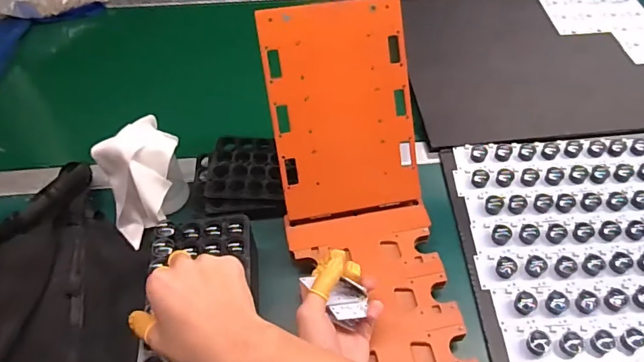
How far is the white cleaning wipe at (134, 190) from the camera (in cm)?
53.6
